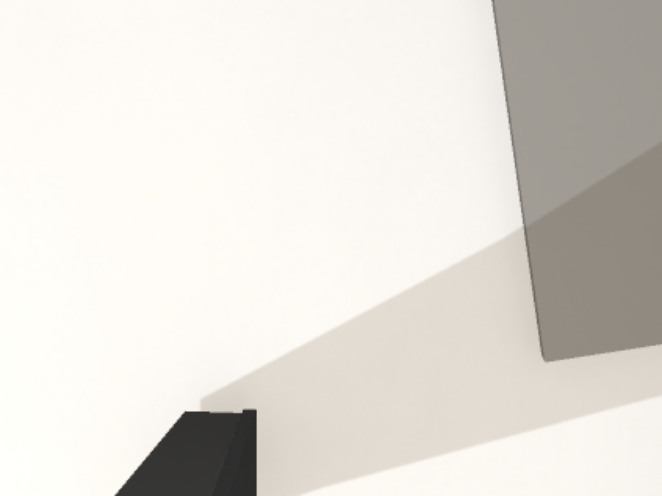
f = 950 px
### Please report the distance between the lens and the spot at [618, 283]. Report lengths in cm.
11.2 cm

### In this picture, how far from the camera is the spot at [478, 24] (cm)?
10.7 cm

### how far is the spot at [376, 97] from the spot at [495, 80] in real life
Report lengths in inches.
0.5 in

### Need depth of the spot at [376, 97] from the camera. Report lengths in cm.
11.0 cm

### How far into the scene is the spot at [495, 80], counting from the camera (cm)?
10.9 cm

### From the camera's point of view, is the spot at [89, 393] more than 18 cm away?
Nope

